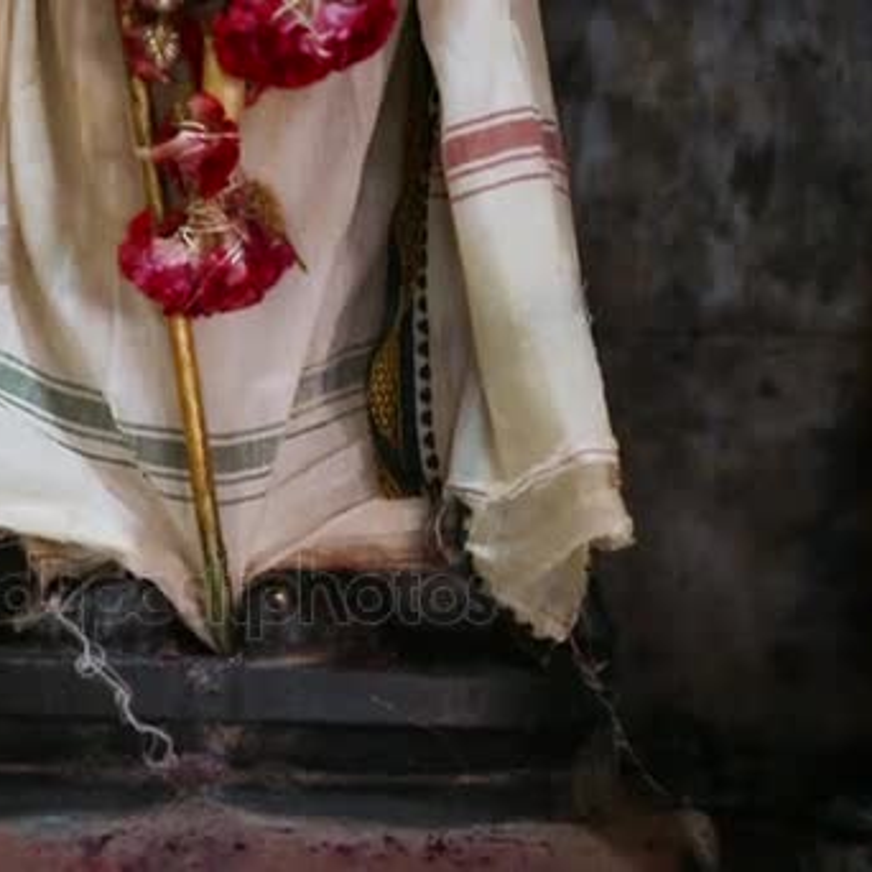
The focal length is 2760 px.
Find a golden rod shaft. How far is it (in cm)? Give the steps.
Location: (192, 414)
Edge pixels: (136, 77), (228, 648)
Size in the image = √((228 − 136)² + (648 − 77)²) = 578 px
True size ≈ 35.6 cm
Depth = focal length × true size ÷ size in the image = 2760 × 35.6 ÷ 578 = 170.0 cm
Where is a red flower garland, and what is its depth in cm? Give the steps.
Location: (210, 253)
Edge pixels: (123, 274), (284, 235)
Size in the image = √((284 − 123)² + (274 − 235)²) = 166 px
True size ≈ 9.9 cm
Depth = focal length × true size ÷ size in the image = 2760 × 9.9 ÷ 166 = 164.6 cm
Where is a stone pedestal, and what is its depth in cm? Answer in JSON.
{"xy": [220, 712], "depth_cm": 170.6}
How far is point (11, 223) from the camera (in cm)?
174.1
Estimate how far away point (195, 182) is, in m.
1.664
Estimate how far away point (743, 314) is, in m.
2.013
